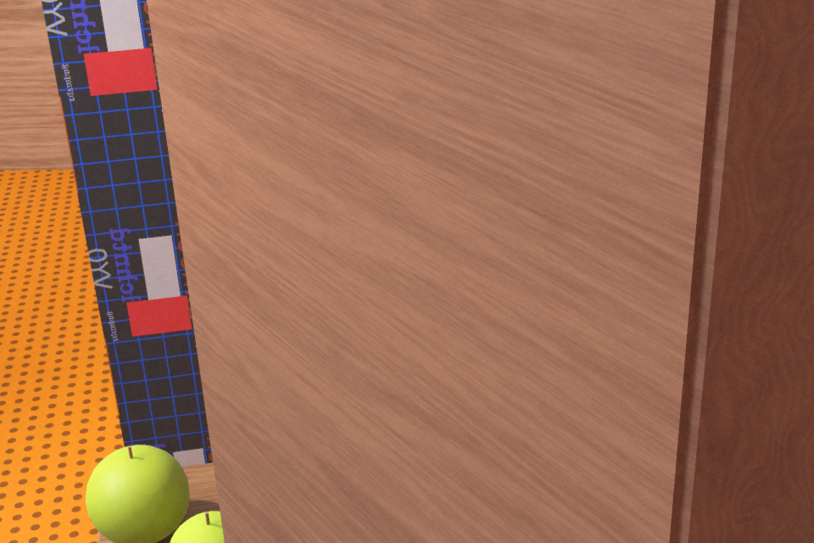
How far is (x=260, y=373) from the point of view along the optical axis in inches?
26.08

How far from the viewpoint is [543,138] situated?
0.394 metres

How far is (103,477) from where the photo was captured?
0.902 meters

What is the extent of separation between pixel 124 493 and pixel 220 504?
0.133 m

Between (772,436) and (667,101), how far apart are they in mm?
133

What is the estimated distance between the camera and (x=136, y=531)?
2.941 ft

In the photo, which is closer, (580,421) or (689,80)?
(689,80)

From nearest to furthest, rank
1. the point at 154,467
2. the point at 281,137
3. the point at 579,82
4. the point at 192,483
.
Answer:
the point at 579,82 < the point at 281,137 < the point at 154,467 < the point at 192,483

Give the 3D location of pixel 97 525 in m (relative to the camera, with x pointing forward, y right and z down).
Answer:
(0.906, -0.232, 0.190)

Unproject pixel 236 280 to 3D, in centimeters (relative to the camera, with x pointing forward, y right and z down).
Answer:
(64.9, -9.1, 0.5)

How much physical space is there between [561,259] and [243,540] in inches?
17.22

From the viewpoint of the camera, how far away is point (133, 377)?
4.119 feet

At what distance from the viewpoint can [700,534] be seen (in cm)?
40.6

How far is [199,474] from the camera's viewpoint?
100.6cm

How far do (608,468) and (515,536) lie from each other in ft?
0.269

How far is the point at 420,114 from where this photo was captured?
0.450 meters

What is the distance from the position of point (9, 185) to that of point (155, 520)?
8.491 ft

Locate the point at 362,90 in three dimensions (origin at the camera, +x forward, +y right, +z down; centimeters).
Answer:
(48.0, -1.8, -7.2)

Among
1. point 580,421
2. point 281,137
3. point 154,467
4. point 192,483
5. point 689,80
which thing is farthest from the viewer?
point 192,483

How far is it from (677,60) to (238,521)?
52.0cm

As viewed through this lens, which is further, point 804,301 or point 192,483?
point 192,483

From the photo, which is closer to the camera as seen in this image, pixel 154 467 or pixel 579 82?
pixel 579 82

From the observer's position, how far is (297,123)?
0.535 metres
